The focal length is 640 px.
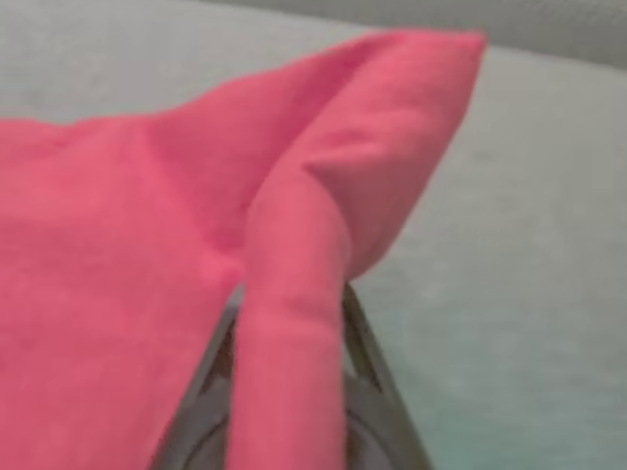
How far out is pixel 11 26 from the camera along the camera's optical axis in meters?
0.247

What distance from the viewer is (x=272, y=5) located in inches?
16.29

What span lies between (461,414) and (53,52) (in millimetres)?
192

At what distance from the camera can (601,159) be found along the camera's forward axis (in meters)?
0.229

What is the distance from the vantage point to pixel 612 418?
153 millimetres

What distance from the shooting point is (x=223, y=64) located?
0.242 meters

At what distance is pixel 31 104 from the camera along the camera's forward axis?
20.8 centimetres

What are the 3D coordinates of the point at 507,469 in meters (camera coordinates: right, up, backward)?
(0.043, -0.052, -0.141)

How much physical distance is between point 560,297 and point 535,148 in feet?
0.231

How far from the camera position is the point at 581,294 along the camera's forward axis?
0.179 metres

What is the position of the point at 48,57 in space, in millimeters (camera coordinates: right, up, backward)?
(-98, 66, -231)

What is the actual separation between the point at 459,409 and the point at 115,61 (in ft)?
0.570

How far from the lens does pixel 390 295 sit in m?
0.169

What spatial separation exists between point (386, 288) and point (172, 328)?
0.065 meters

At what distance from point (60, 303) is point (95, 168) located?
0.140 feet

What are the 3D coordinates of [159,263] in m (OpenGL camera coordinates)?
(-0.034, -0.006, -0.140)

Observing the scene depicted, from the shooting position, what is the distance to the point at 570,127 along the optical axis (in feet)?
0.798
